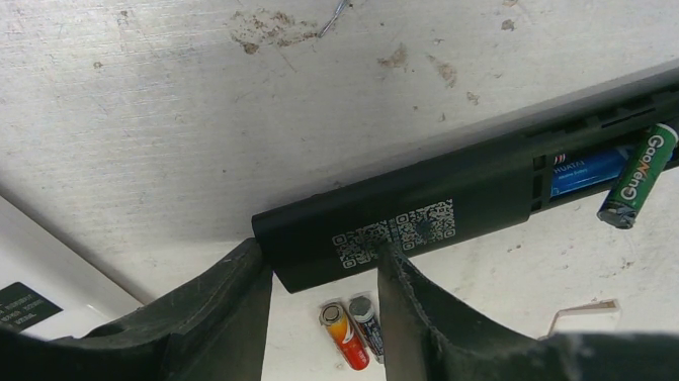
<question>If you crop this photo a little at a time from the bottom edge, which of the reddish-orange battery near (335, 320) or the green battery near (645, 166) gets cut off first?
(1) the reddish-orange battery
(2) the green battery</question>
<answer>(1) the reddish-orange battery</answer>
<question>If a pointer landed on the green battery near (645, 166) when it was meant for the reddish-orange battery near (335, 320), which direction would correct it, left or right?
(1) left
(2) right</question>
<answer>(1) left</answer>
<question>If a tool sweeps the blue battery near (597, 168) rightward in the camera image, does the blue battery near (597, 168) get closer to the reddish-orange battery near (335, 320)?
(1) yes
(2) no</question>
<answer>(2) no</answer>
